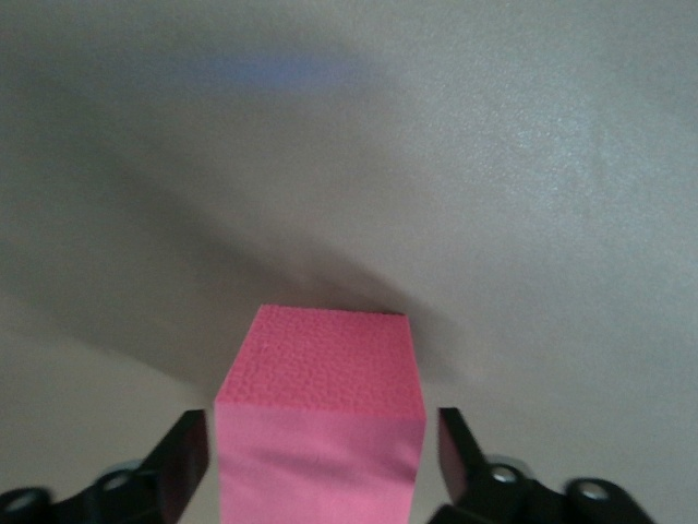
Length of the straight line joining the red block near (319, 409) and pixel (219, 321)?
7.3 centimetres
What is the distance between the camera and pixel (220, 90)?
14.0 centimetres
The red block near (319, 409) is how far from the camera?
11.5 centimetres
how much deeper in the frame is pixel (140, 124) than pixel (343, 472)
2.3 centimetres
What depth would a depth sensor at the camera report for pixel (68, 33)?
13.5 centimetres
quick q: pixel (101, 213) under 38 centimetres from the cam? Return a boolean.
true
